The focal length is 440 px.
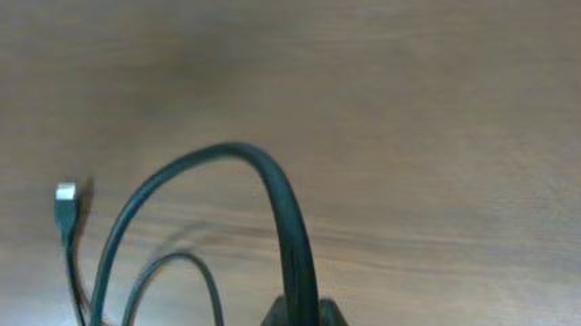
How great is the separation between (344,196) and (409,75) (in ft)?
0.344

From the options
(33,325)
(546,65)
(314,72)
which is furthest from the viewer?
(33,325)

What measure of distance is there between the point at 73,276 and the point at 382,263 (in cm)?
27.6

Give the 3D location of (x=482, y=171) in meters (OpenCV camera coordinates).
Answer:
(0.136, 0.006, 0.304)

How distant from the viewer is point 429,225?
0.311 metres

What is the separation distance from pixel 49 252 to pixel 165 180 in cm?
13.7

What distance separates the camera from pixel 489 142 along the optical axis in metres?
0.305

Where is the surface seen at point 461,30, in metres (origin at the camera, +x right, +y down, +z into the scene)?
(0.128, -0.099, 0.322)

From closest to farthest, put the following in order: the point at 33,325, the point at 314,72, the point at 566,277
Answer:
the point at 566,277 → the point at 314,72 → the point at 33,325

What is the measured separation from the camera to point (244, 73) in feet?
1.230

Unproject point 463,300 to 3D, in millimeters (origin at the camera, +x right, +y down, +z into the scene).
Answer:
(120, 95, 298)

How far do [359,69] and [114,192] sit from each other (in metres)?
0.241

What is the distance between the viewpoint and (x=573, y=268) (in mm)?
279

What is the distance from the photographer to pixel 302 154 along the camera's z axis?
0.348 m

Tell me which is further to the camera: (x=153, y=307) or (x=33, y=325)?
(x=33, y=325)

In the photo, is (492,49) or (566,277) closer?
(566,277)

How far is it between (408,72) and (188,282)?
243 millimetres

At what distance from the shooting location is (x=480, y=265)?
0.297m

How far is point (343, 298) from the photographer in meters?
0.324

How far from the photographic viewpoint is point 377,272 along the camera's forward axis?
1.044 ft

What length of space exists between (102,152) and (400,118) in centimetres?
26.9

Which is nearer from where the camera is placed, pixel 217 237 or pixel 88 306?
pixel 217 237

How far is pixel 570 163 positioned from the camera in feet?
0.943
